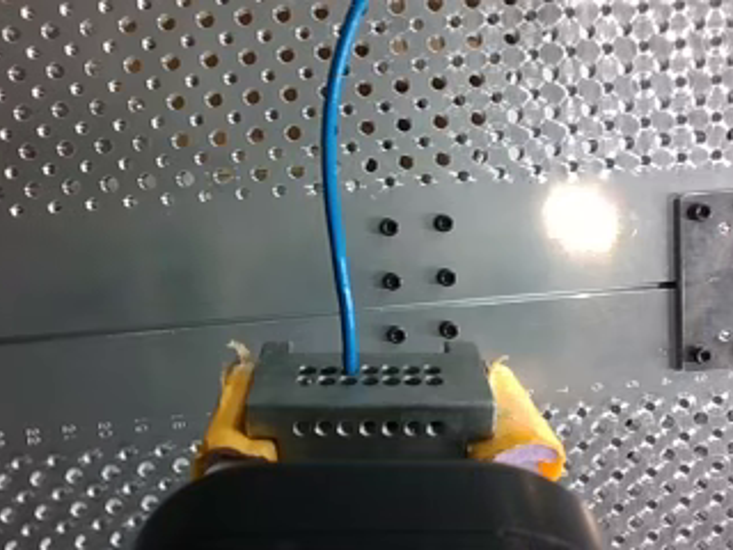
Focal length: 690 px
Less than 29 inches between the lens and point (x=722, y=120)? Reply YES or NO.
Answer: YES
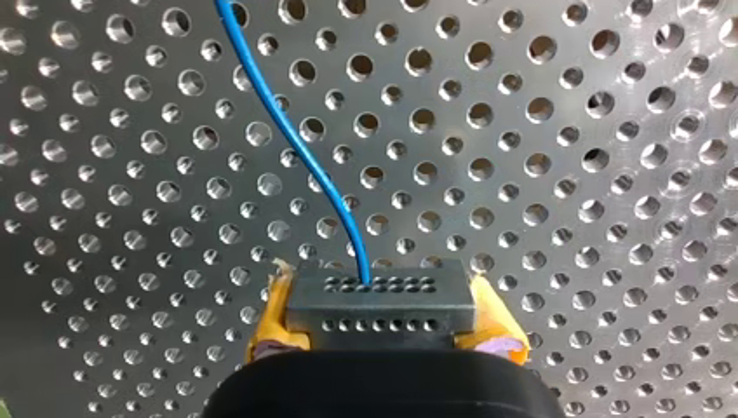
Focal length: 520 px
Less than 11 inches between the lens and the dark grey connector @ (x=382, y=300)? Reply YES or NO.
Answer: YES
